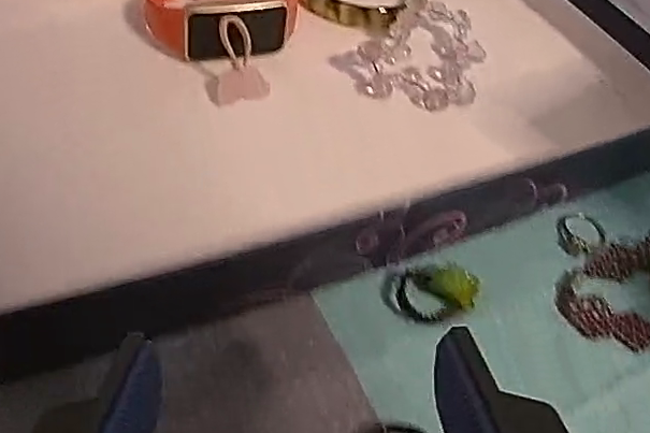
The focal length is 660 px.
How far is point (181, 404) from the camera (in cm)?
16.4
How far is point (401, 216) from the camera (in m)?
0.182
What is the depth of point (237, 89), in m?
0.251
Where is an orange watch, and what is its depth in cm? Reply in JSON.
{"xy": [178, 30], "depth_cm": 25.2}
